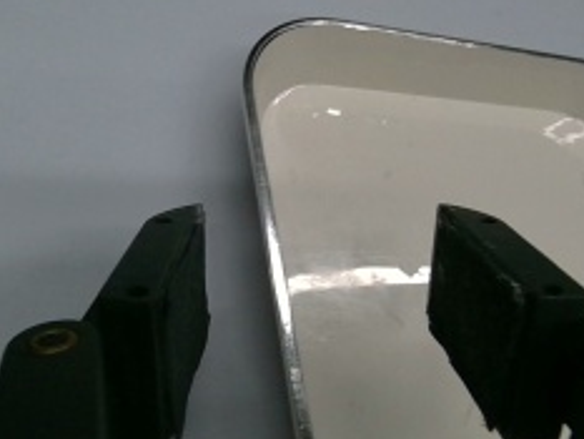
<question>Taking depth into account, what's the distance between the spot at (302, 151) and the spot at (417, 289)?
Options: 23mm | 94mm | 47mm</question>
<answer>47mm</answer>
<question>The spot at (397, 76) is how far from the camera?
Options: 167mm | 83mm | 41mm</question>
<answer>167mm</answer>
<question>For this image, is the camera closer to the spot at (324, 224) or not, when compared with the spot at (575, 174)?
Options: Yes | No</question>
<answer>Yes</answer>
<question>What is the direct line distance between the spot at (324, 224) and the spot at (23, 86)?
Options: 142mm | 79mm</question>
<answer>79mm</answer>
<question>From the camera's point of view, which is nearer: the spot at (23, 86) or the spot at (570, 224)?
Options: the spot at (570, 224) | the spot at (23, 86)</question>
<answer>the spot at (23, 86)</answer>
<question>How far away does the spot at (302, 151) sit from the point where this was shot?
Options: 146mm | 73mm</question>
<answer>146mm</answer>
